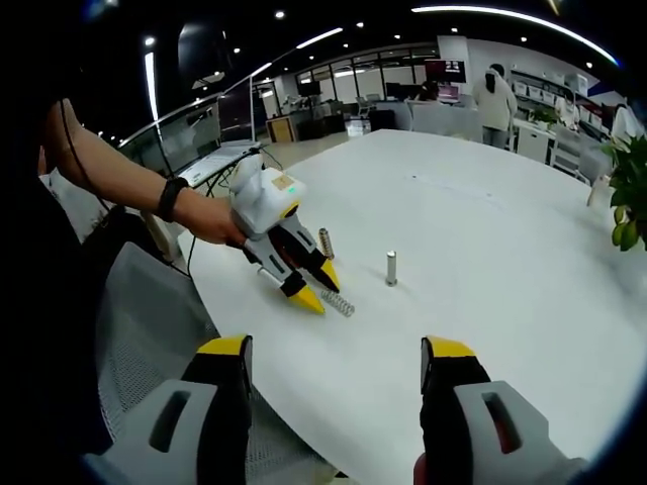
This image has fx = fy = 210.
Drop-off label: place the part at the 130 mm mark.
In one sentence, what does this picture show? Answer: A hand-held gripper with yellow tips is working near small metal parts and a spring on a white table in an office.
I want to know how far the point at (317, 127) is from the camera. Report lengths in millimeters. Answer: ~4526mm
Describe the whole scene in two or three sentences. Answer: A person wearing a dark wristband uses a white hand-held gripper with yellow-tipped fingers over a large white table, close to a spring and some small metal parts. The yellow-tipped jaws of another gripper frame the bottom of the view. Behind the table is an office with desks, screens, ceiling lights and a few people.
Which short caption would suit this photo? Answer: A yellow-tipped gripper beside small metal parts on a white office table.
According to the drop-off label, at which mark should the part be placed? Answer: The 130 mm mark
